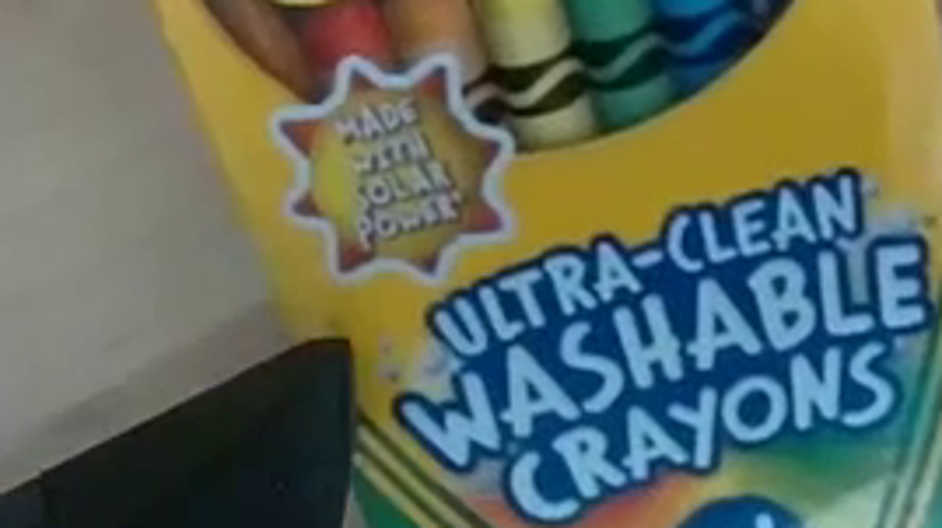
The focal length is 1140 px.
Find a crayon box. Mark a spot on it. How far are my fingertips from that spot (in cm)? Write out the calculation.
Where the fingertips would meet: pixel (746, 384), depth ≈ 11.0 cm
Crayon box: pixel (600, 176), depth ≈ 10.9 cm
Forward = object depth - fingertip depth = 10.9 - 11.0 = -0.1 cm
Right of the fingertips ≈ -1.4 cm
Down from the fingertips ≈ -2.0 cm
Straight-line distance = √(forward² + right² + down²) = √((-0.1)² + (-1.4)² + (-2.0)²) = 2.4 cm
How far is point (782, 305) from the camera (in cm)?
11.4
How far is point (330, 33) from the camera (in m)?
0.104
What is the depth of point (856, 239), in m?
0.113
